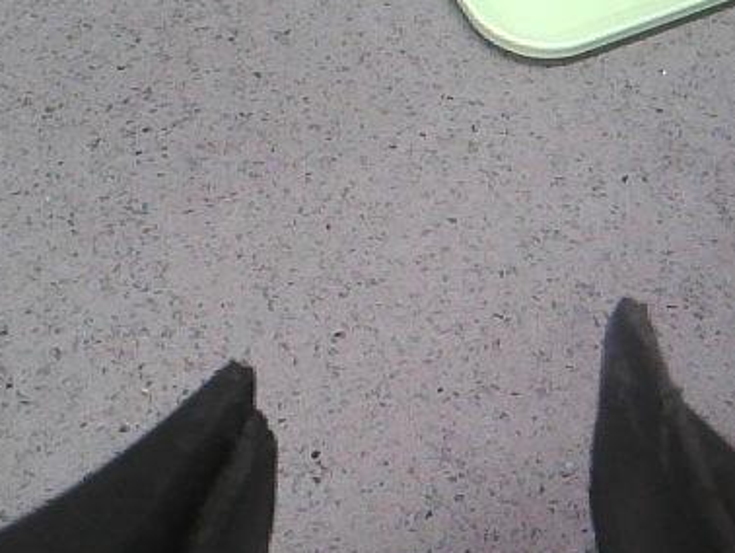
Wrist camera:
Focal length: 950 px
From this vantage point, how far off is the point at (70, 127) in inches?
14.7 inches
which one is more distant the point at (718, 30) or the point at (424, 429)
The point at (718, 30)
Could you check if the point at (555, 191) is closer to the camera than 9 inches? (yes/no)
No
